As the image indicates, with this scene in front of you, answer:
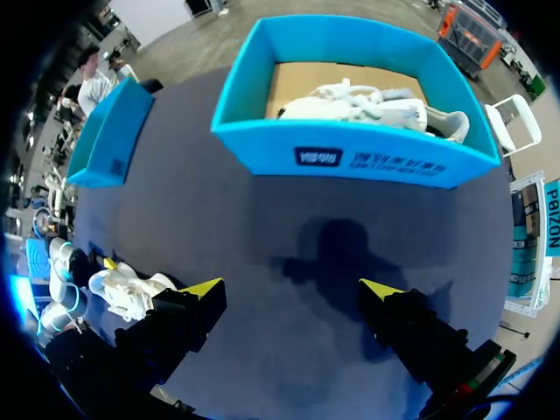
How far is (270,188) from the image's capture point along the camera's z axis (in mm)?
290

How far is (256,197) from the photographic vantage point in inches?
11.45

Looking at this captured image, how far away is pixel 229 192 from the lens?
11.71 inches

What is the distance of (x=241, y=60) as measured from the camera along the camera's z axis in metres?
0.176

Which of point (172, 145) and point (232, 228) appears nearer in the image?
point (232, 228)

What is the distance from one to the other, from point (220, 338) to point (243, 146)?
1.063 feet

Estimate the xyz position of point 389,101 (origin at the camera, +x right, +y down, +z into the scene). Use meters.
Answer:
(0.131, -0.152, 0.187)

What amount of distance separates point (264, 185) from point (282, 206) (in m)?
0.045

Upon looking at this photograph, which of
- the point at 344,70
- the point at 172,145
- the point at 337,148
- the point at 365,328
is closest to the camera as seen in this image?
the point at 337,148

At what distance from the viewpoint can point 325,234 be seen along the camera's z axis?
271mm

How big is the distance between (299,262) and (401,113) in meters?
0.245

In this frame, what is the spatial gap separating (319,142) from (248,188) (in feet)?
0.515

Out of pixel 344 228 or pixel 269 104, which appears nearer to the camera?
pixel 344 228

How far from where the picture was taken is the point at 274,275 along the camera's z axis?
0.892 ft

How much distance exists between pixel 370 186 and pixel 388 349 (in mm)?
292

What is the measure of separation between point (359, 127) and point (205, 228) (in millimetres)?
279

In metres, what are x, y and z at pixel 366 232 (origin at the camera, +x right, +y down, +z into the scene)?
(0.112, 0.026, 0.264)

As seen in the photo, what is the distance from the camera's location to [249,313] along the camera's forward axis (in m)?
0.268

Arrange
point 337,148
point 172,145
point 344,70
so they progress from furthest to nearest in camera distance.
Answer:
point 172,145 → point 344,70 → point 337,148

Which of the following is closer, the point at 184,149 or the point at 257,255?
the point at 257,255

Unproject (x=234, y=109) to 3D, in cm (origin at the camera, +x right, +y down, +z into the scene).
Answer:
(-6.9, -12.6, 18.6)

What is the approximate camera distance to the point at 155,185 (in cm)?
32.4

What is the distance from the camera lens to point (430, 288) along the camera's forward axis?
0.237 m
